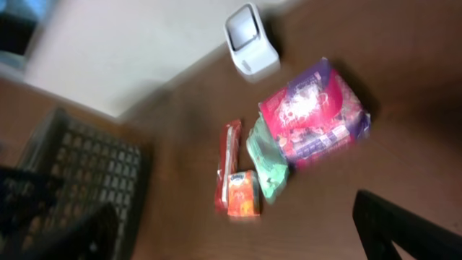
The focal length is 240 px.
### Scanning the image from right to left, is the red packet seen at x=229, y=134 passed before the pink-and-purple packet seen at x=316, y=118?
no

### Suppose you skip the pink-and-purple packet seen at x=316, y=118 except when it is nearer the camera than the red packet seen at x=229, y=134. Do you skip the pink-and-purple packet seen at x=316, y=118?
no

### If the image were mirrored left to right before planning, on which side, right or left, would the pink-and-purple packet seen at x=316, y=118 appear?
left

### Under the rule 'ignore the pink-and-purple packet seen at x=316, y=118 unless it is the nearer of it and the red packet seen at x=229, y=134 to the lens', is the pink-and-purple packet seen at x=316, y=118 ignored?
no

